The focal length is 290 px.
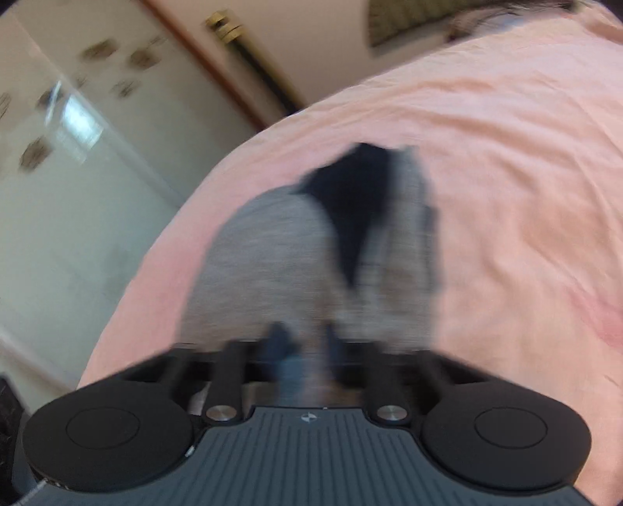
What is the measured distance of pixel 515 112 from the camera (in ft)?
0.627

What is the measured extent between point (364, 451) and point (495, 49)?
0.542 meters

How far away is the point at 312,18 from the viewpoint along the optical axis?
1.003 meters

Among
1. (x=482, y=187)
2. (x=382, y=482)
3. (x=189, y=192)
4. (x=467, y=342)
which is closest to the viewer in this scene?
(x=382, y=482)

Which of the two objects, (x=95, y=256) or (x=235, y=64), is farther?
(x=235, y=64)

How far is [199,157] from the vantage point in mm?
1182

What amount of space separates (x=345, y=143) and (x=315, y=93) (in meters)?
1.187

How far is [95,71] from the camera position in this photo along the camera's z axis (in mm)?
772

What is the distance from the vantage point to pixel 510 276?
0.124 metres

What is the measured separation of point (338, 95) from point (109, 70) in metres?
1.058

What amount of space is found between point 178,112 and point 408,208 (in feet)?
4.359

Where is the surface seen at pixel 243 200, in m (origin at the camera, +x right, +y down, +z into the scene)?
(-0.101, -0.093, 0.448)

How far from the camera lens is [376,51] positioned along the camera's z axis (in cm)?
106.5

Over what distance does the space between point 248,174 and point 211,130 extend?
0.956m

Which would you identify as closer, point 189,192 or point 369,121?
point 369,121

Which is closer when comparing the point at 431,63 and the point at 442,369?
the point at 442,369

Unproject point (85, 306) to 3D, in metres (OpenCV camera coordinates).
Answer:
(-0.667, 0.142, 0.679)

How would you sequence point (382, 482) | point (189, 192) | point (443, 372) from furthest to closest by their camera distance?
point (189, 192) > point (443, 372) > point (382, 482)

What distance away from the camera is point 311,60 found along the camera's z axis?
118.0 centimetres

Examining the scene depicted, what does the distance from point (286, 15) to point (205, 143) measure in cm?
74.7

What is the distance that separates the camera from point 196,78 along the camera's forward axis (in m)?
1.248

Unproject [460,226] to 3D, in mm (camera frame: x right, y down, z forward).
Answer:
(98, -21, 168)

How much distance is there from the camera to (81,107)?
71.2 centimetres
